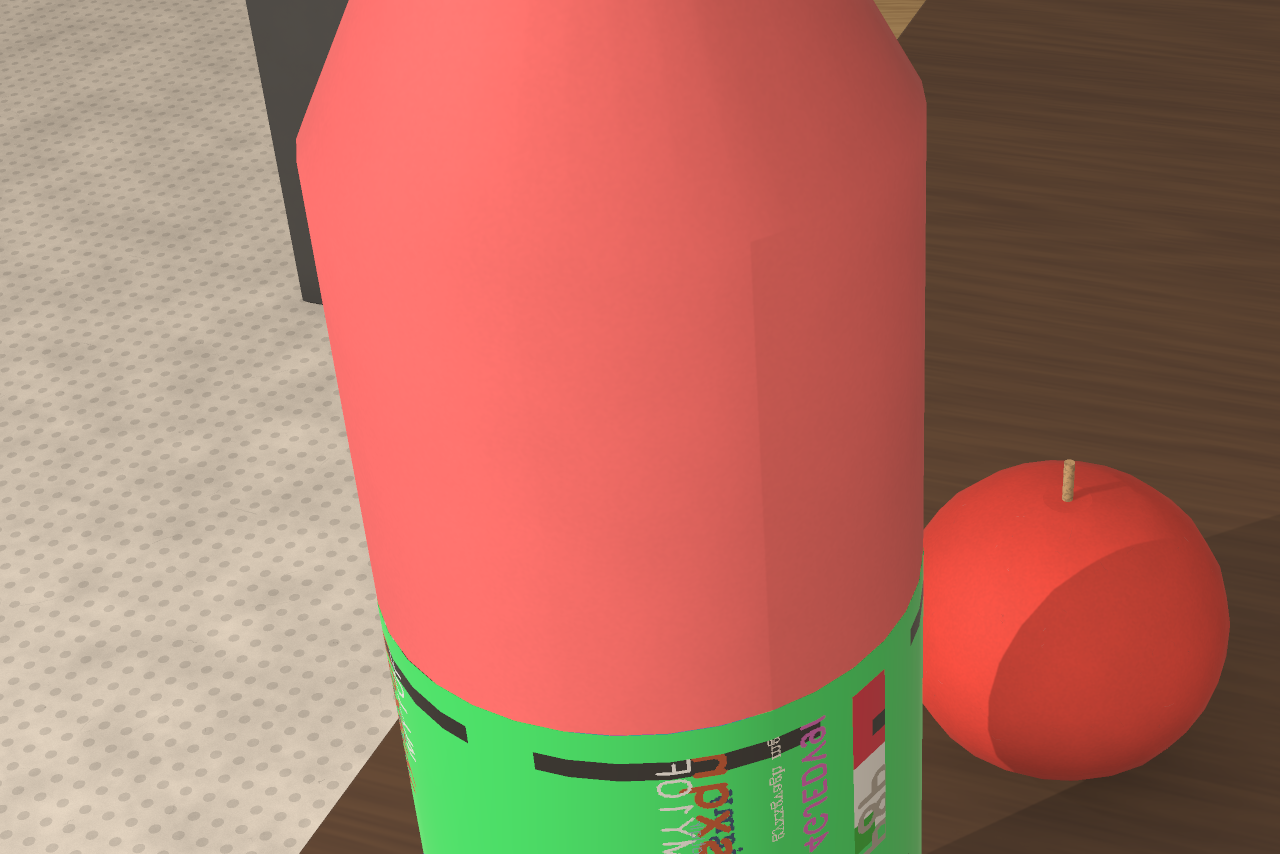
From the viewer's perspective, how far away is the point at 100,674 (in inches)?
61.73

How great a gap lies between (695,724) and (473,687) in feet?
0.109

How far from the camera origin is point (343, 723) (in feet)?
4.926

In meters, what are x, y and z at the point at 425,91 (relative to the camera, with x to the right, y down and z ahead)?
(-0.027, -0.042, 0.254)

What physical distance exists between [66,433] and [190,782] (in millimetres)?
505

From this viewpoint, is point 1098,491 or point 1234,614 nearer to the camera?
point 1098,491

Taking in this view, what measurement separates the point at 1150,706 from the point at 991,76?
1.384 ft

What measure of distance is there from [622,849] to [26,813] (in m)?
1.238

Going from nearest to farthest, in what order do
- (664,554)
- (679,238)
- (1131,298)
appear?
(679,238), (664,554), (1131,298)

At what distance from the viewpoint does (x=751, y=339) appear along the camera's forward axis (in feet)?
0.851

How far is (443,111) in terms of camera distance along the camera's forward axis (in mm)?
253

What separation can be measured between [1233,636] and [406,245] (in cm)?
34.2

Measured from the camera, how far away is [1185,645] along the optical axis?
45.7cm

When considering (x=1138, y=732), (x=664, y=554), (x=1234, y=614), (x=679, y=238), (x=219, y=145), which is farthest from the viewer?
(x=219, y=145)

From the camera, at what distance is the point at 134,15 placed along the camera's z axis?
267.5 centimetres

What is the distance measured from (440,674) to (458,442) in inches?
1.86

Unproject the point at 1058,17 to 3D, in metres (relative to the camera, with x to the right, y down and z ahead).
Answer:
(0.178, -0.175, 0.869)

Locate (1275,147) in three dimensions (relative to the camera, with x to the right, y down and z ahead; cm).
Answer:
(23.6, -10.4, 75.7)

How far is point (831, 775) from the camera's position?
1.015 ft

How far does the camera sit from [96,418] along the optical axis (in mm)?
1870

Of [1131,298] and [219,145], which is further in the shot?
[219,145]

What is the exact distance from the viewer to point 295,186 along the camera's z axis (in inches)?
76.24

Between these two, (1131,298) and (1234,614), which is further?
(1131,298)
